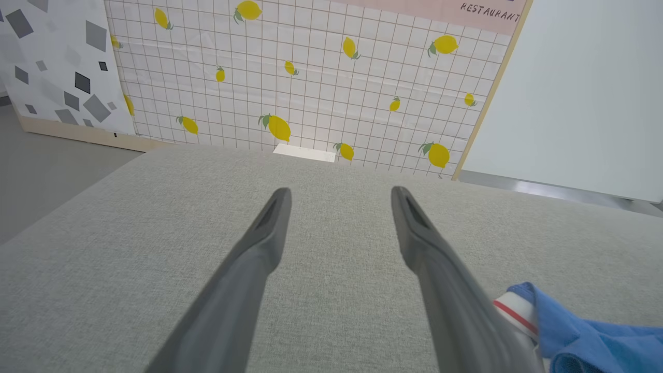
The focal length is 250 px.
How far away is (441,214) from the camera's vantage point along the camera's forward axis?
330mm

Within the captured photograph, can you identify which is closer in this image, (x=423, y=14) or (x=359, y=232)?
(x=359, y=232)

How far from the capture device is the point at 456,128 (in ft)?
2.849

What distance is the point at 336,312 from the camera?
19.8cm

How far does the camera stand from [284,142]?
3.115 feet

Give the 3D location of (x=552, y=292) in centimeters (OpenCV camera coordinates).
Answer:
(22.0, 11.4, 23.7)

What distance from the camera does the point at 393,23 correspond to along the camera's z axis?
2.383 feet

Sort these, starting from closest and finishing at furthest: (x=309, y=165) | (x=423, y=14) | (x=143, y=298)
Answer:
(x=143, y=298) < (x=309, y=165) < (x=423, y=14)

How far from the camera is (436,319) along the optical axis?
0.207ft

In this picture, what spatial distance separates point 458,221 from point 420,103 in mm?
616

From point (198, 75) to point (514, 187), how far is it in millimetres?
1404

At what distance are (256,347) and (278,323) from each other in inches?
0.84

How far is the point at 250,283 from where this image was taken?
0.226 ft

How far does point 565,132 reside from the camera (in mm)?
1012

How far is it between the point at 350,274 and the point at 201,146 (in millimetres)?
355

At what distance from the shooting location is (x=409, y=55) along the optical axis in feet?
2.515

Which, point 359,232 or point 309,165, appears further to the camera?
point 309,165

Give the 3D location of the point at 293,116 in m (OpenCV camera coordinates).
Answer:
(-0.128, -0.215, 0.894)

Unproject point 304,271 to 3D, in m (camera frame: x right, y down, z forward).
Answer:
(-0.023, 0.085, 0.227)

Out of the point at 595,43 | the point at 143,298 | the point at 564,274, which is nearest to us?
the point at 143,298

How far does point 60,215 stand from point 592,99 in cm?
153.1

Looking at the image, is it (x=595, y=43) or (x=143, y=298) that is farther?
(x=595, y=43)

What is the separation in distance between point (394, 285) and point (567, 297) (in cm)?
17.7
